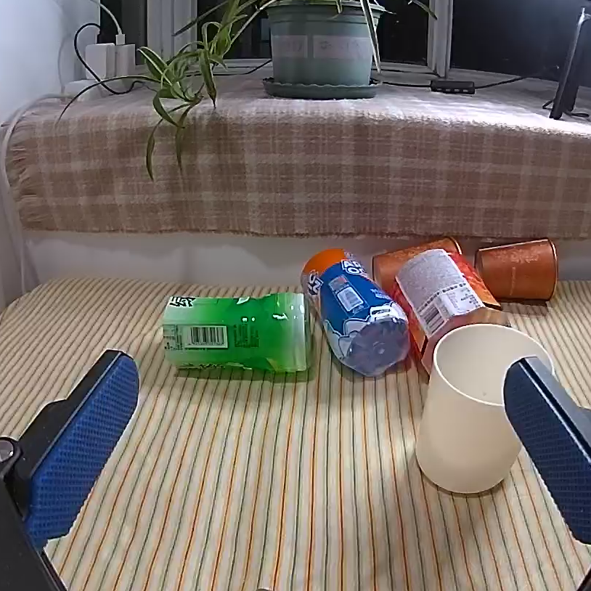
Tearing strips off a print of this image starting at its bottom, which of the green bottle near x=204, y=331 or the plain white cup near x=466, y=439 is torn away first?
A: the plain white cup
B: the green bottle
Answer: A
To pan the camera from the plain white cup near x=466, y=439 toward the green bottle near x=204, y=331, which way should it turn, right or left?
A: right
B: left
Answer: B
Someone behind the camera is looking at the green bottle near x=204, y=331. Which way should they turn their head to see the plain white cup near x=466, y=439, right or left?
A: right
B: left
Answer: A
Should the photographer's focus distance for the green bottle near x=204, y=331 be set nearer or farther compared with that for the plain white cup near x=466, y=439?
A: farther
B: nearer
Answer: A
